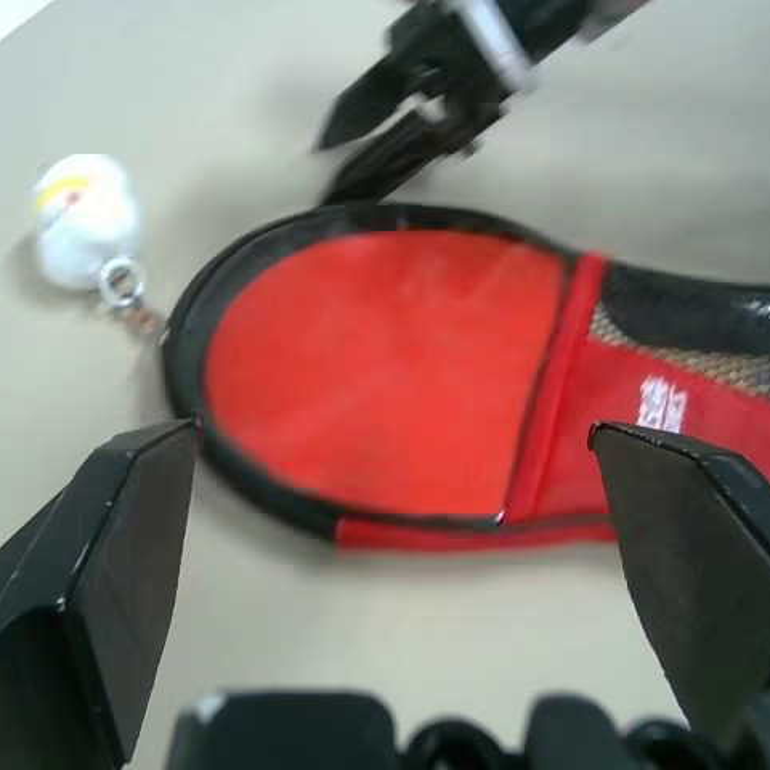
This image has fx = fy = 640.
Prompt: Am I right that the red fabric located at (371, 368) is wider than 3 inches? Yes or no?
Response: yes

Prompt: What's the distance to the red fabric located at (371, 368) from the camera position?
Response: About 25.8 centimetres.

